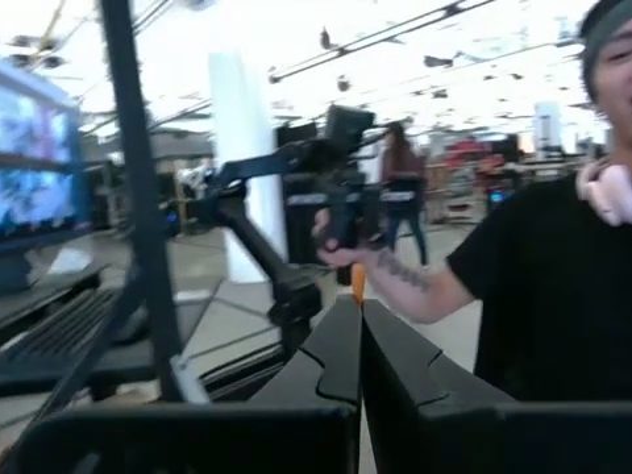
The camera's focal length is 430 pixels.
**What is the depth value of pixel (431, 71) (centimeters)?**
504.2 centimeters.

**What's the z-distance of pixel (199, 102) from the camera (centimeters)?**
498.0 centimeters.

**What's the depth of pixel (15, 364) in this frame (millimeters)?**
673 millimeters.

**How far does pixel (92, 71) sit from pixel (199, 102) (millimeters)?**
1157 millimeters.

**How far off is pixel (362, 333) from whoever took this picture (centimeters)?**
8.6 centimeters.

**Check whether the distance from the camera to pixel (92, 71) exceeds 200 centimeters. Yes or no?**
Yes.

